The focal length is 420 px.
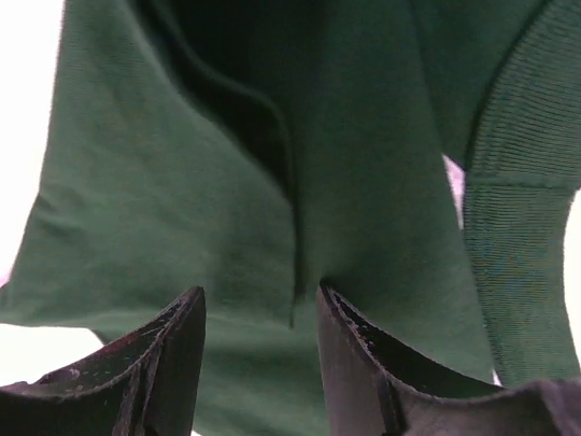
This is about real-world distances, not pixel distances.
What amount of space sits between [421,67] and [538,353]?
0.101 m

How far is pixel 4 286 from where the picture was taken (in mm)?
195

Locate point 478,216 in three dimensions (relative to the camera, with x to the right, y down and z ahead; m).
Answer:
(0.052, 0.000, 0.118)

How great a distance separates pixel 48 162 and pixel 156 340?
0.334 ft

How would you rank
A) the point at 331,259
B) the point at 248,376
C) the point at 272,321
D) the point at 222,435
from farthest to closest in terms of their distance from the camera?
the point at 222,435 → the point at 248,376 → the point at 272,321 → the point at 331,259

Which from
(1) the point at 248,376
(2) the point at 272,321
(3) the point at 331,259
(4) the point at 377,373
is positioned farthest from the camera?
(1) the point at 248,376

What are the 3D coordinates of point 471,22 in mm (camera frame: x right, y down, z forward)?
(39, -42, 94)

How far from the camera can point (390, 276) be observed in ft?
0.428

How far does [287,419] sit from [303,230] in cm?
10.0

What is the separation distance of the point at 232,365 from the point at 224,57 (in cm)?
13.0

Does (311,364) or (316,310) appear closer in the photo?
(316,310)

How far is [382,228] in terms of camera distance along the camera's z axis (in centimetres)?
12.4

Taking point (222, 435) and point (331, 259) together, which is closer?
point (331, 259)

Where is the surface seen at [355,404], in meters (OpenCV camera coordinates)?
(0.012, 0.035, 0.079)

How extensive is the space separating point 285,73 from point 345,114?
19 mm

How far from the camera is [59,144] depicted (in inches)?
5.84

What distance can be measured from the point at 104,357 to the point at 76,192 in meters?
0.100

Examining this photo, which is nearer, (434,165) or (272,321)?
(434,165)

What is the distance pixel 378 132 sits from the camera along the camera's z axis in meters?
0.111

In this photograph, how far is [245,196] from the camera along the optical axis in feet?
0.449

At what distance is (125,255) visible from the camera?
0.176 metres

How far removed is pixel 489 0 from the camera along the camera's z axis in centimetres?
9.0

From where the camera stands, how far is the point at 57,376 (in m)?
0.070
